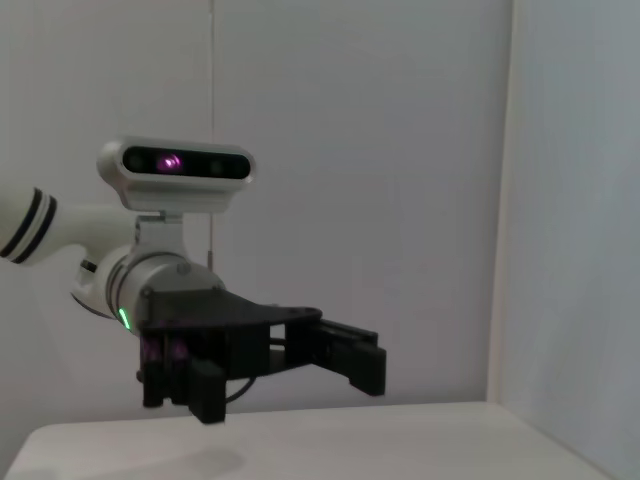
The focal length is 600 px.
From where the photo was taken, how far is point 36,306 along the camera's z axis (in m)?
0.705

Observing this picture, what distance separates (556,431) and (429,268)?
23.0 cm

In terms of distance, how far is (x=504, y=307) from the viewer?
0.754 m

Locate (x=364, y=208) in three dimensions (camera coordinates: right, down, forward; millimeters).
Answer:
(46, -41, 732)

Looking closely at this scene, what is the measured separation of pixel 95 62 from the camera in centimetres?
66.1

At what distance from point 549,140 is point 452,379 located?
31.9 centimetres

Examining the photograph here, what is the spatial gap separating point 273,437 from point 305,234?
23.5 centimetres

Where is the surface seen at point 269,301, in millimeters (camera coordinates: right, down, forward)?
(-69, 72, 730)

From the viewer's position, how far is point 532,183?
689 mm

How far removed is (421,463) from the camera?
1.947 ft

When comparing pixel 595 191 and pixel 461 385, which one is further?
pixel 461 385

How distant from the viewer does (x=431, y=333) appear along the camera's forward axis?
76.4 centimetres

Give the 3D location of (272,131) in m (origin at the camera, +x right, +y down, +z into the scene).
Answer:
(-0.063, -0.129, 0.705)

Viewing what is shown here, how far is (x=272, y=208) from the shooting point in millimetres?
719

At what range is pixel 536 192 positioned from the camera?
0.683 m

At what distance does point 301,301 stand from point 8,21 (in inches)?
17.29

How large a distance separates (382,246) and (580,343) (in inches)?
9.64

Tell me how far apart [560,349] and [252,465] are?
1.128 feet

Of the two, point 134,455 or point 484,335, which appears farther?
point 484,335

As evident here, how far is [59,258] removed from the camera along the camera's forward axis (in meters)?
0.699
